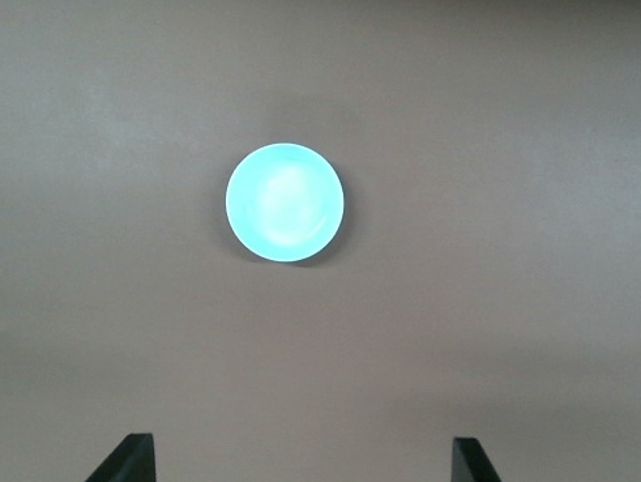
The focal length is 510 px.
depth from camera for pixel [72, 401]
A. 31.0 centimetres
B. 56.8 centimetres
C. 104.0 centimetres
B
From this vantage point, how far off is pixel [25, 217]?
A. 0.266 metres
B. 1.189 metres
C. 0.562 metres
C
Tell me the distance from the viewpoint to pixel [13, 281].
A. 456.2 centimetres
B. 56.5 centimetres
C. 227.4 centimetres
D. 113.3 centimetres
B
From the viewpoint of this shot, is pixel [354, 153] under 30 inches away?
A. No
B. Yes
B
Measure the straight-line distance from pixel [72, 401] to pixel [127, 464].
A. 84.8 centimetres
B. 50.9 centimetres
B
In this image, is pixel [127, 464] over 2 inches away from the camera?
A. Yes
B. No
A
